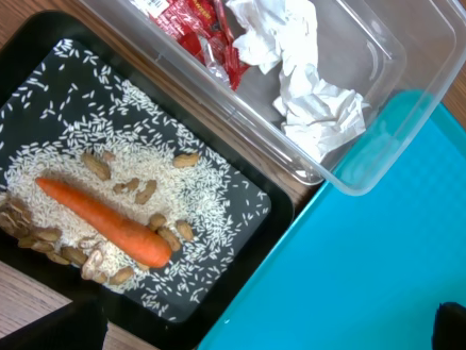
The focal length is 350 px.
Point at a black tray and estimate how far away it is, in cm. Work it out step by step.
Pixel: (50, 27)
Opposite edges: (31, 277), (172, 100)
Span in the image = √((172 − 31)² + (277 − 100)²) = 226 px
Physical span ≈ 19.6 cm
Distance from the camera = focal length × physical span / span in the image = 350 × 19.6 / 226 = 30.4 cm
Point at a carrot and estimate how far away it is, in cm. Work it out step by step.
Pixel: (137, 240)
Opposite edges: (51, 179), (167, 262)
Span in the image = √((167 − 51)² + (262 − 179)²) = 143 px
Physical span ≈ 12.2 cm
Distance from the camera = focal length × physical span / span in the image = 350 × 12.2 / 143 = 29.9 cm
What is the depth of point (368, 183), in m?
0.28
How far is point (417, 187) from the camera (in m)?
0.42
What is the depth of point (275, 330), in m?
0.39
